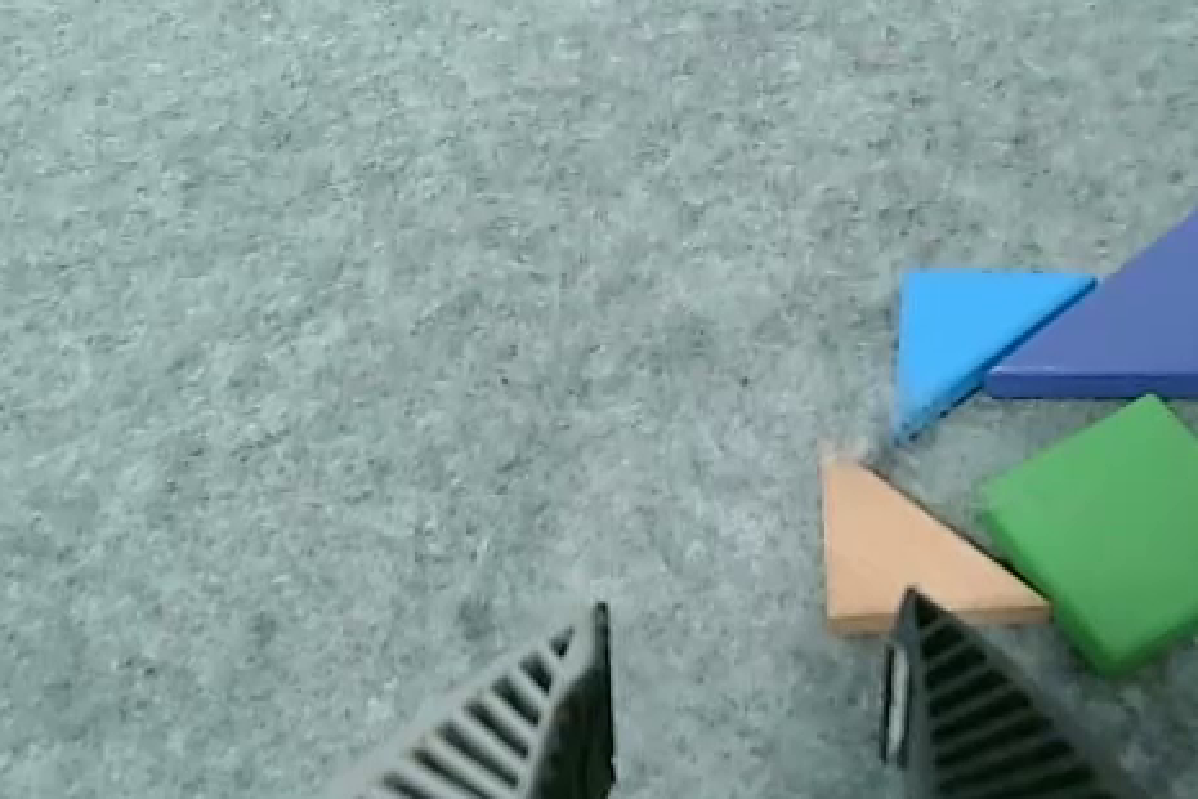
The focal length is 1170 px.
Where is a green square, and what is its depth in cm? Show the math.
Pixel: (1121, 521)
Edges: (1085, 432), (1195, 630)
Size in the image = sqrt((1195 - 1085)^2 + (630 - 432)^2) = 227 px
Physical size ≈ 3.2 cm
Distance = focal length * physical size / size in the image = 1170 * 3.2 / 227 = 16.5 cm
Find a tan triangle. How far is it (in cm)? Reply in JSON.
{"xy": [884, 542], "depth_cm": 17.8}
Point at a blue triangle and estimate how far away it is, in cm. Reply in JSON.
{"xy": [1183, 323], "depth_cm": 19.3}
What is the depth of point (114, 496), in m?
0.20
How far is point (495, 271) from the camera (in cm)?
21.1
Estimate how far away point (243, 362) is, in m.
0.20
